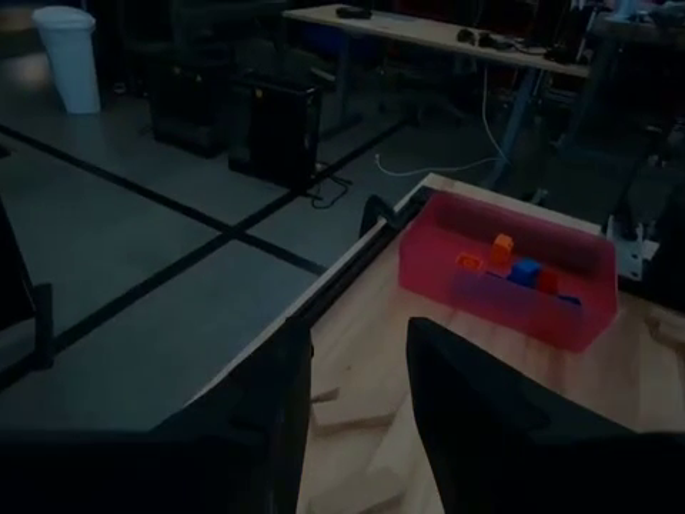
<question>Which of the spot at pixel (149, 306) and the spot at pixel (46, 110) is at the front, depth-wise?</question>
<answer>spot at pixel (149, 306)</answer>
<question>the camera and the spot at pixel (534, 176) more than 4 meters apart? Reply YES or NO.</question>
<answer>NO</answer>
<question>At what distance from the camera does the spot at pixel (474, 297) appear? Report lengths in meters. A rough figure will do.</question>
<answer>0.6</answer>
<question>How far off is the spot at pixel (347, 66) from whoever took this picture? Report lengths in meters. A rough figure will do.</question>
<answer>3.3</answer>
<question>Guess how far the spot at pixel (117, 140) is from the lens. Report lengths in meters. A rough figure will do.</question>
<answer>2.9</answer>
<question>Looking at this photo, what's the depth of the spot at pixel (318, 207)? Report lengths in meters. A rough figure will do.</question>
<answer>2.5</answer>
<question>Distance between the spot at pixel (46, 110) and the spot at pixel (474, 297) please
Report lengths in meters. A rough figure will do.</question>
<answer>3.7</answer>
